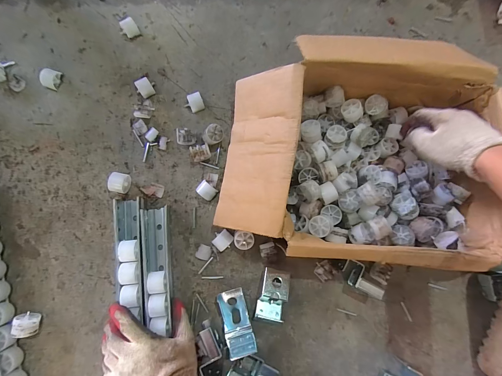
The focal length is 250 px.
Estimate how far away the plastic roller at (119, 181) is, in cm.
44.8
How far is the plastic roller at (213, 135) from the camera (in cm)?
47.3
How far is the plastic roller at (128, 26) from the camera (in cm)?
49.6
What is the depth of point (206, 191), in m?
0.457
